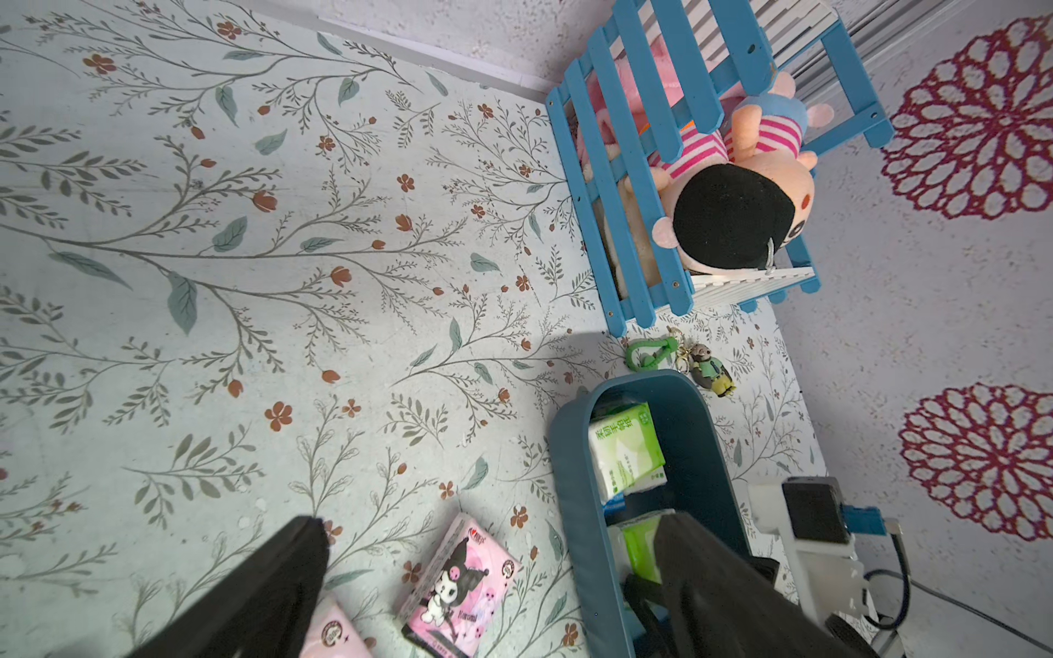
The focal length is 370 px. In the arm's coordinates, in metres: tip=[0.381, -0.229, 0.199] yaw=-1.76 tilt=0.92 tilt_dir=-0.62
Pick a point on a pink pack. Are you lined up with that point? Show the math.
Pink pack: pixel (447, 608)
Where the gripper would land, going straight down: (367, 491)
Gap right in the picture ≈ 0.052 m
Gap up in the picture ≈ -0.066 m
Picture right, in the arm's axes = (cos(yaw), sin(yaw)) = (cos(-1.76), sin(-1.76)) = (-0.188, -0.982)
Picture up, in the arm's axes = (-sin(yaw), cos(yaw)) = (0.982, -0.188)
Move = gap right × picture right + gap up × picture up = 0.052 × (-0.188, -0.982) + (-0.066) × (0.982, -0.188) = (-0.075, -0.039) m
New position = tip + move = (0.381, -0.229) + (-0.075, -0.039) = (0.306, -0.268) m
Distance to move = √((-0.075)² + (-0.039)²) = 0.085 m
Lined up (within 0.02 m)? 0.085 ≥ 0.02, so no
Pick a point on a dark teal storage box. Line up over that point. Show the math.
Dark teal storage box: pixel (696, 492)
Where the gripper would land, going straight down: (367, 491)
Gap right in the picture ≈ 0.318 m
Gap up in the picture ≈ -0.010 m
Picture right, in the arm's axes = (cos(yaw), sin(yaw)) = (cos(-1.76), sin(-1.76)) = (-0.188, -0.982)
Picture up, in the arm's axes = (-sin(yaw), cos(yaw)) = (0.982, -0.188)
Move = gap right × picture right + gap up × picture up = 0.318 × (-0.188, -0.982) + (-0.010) × (0.982, -0.188) = (-0.070, -0.310) m
New position = tip + move = (0.381, -0.229) + (-0.070, -0.310) = (0.311, -0.539) m
Distance to move = √((-0.070)² + (-0.310)²) = 0.318 m
Lined up before the move (within 0.02 m)? 0.318 ≥ 0.02, so no
